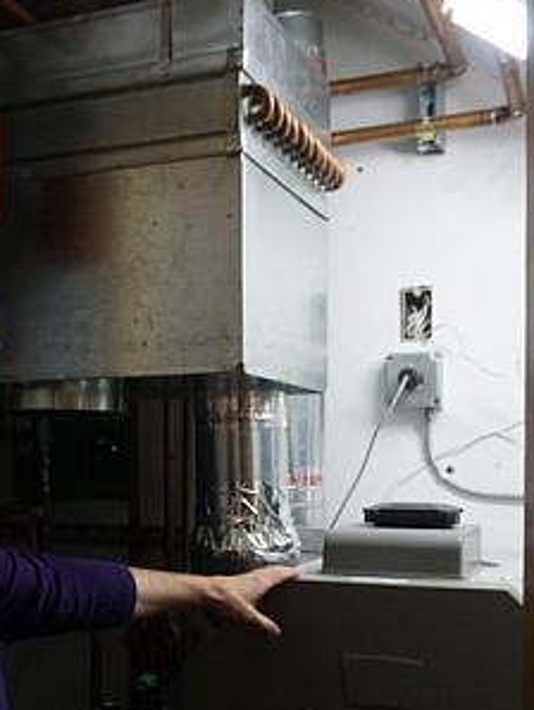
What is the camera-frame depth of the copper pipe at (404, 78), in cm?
241.0
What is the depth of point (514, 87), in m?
2.21
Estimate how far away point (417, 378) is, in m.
2.37
